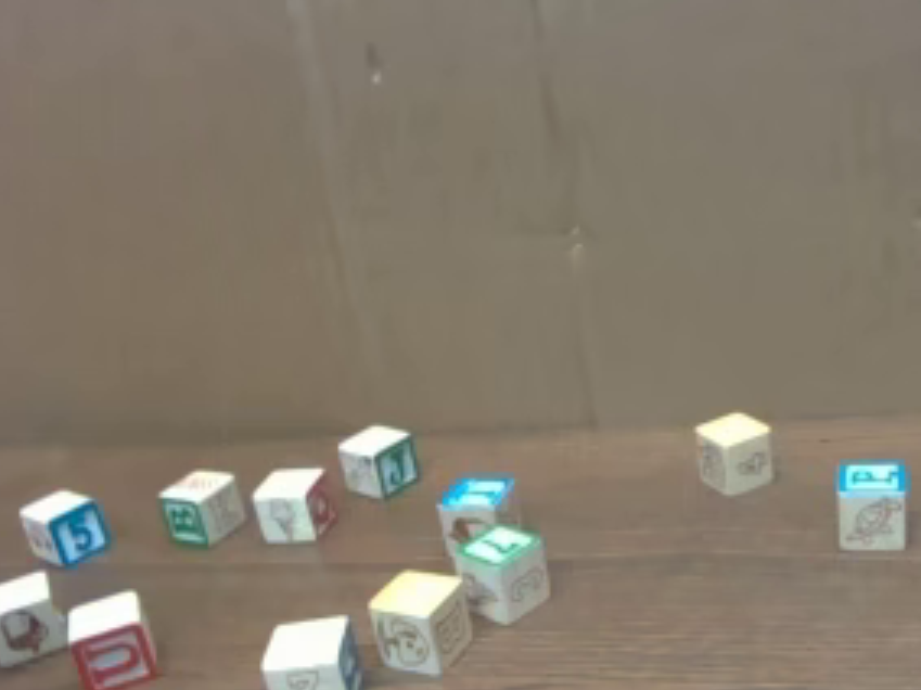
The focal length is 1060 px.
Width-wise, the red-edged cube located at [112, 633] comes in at 32 millimetres.
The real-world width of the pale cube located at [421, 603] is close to 41 millimetres.
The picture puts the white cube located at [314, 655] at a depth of 414 millimetres.
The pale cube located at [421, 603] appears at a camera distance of 438 millimetres.
